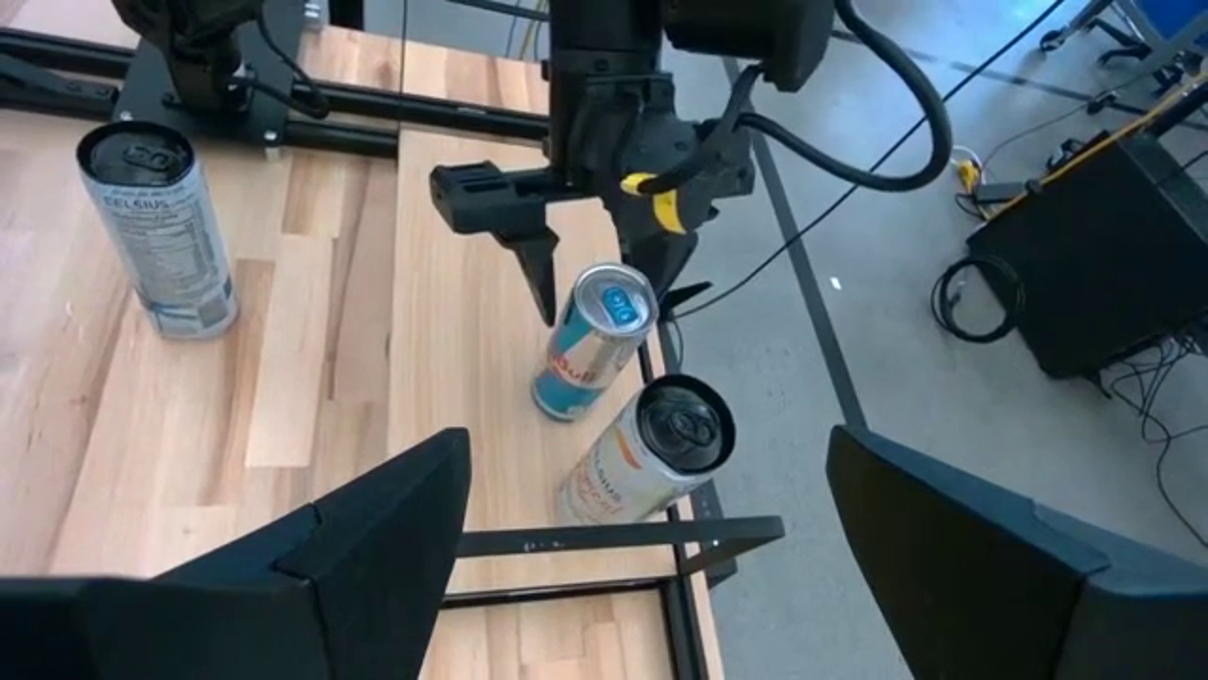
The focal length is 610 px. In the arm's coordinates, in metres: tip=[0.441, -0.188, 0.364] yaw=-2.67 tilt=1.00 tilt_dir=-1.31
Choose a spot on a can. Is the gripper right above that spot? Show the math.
Can: pixel (140, 169)
Spot straight below the gripper: (443, 675)
Error right in the picture ≈ -0.215 m
Error up in the picture ≈ 0.223 m
Picture right, in the arm's axes = (cos(yaw), sin(yaw)) = (cos(-2.67), sin(-2.67)) = (-0.891, -0.454)
Picture up, in the arm's axes = (-sin(yaw), cos(yaw)) = (0.454, -0.891)
Move = error right * picture right + error up * picture up = -0.215 * (-0.891, -0.454) + 0.223 * (0.454, -0.891) = (0.293, -0.101) m
New position = tip + move = (0.441, -0.188) + (0.293, -0.101) = (0.734, -0.289) m
Length of the move = sqrt(0.293^2 + (-0.101)^2) = 0.310 m
Lined up (within 0.02 m)? 0.310 >= 0.02, so no
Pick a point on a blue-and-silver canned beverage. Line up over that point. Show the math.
Blue-and-silver canned beverage: pixel (610, 318)
Spot straight below the gripper: (443, 675)
Error right in the picture ≈ 0.054 m
Error up in the picture ≈ 0.169 m
Picture right, in the arm's axes = (cos(yaw), sin(yaw)) = (cos(-2.67), sin(-2.67)) = (-0.891, -0.454)
Picture up, in the arm's axes = (-sin(yaw), cos(yaw)) = (0.454, -0.891)
Move = error right * picture right + error up * picture up = 0.054 * (-0.891, -0.454) + 0.169 * (0.454, -0.891) = (0.029, -0.175) m
New position = tip + move = (0.441, -0.188) + (0.029, -0.175) = (0.470, -0.363) m
Length of the move = sqrt(0.029^2 + (-0.175)^2) = 0.177 m
Lined up before moving (within 0.02 m)? 0.177 >= 0.02, so no
